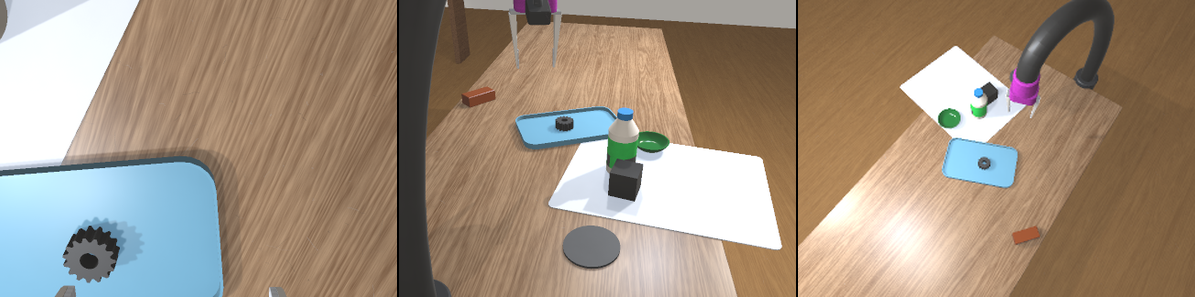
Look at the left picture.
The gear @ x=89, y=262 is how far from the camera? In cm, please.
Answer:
34.4cm
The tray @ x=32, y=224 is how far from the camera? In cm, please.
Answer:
34.2cm
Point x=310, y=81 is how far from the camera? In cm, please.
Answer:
30.9cm
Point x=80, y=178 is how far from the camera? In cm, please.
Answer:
32.9cm
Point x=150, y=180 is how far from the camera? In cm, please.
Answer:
33.0cm
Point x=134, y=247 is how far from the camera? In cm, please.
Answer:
35.1cm
